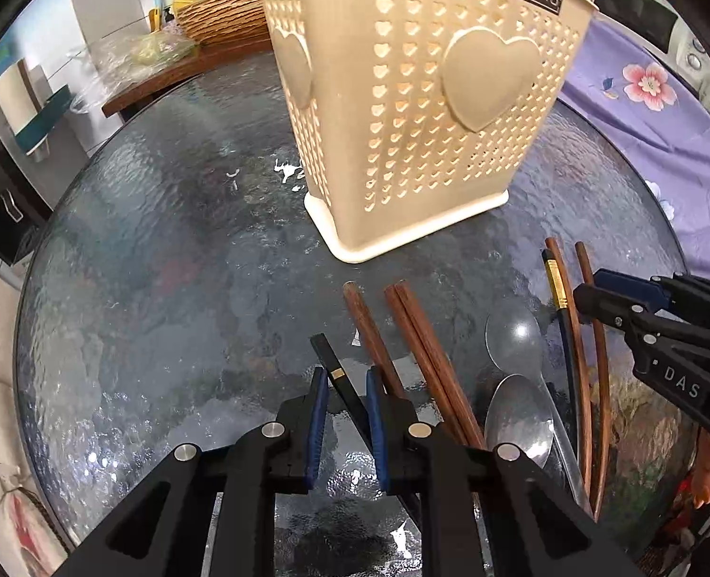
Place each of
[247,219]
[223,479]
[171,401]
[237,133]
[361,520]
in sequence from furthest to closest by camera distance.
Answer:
[237,133]
[247,219]
[171,401]
[361,520]
[223,479]

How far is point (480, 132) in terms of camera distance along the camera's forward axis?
4.36 inches

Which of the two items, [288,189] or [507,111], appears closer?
[507,111]

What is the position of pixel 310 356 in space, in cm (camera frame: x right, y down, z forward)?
(-2.2, 3.3, 13.6)

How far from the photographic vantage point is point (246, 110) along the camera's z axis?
253 millimetres

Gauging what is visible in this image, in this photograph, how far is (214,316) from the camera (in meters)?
0.146

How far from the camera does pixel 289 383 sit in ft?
0.428

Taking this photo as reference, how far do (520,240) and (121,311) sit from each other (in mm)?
270

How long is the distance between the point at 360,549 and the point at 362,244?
0.505 feet

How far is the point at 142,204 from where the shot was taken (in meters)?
0.193

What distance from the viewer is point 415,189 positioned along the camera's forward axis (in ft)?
0.429

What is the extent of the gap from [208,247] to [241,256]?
2.8cm

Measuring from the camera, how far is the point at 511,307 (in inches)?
5.81

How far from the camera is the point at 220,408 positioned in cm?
12.4

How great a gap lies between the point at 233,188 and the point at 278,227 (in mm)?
58

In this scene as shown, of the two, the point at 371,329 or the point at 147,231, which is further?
the point at 147,231

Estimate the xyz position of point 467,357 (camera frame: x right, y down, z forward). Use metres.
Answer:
(0.057, 0.034, 0.135)

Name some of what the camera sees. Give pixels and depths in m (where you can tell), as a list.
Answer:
- cream holder (412,110): 0.085 m
- black chopstick (334,368)
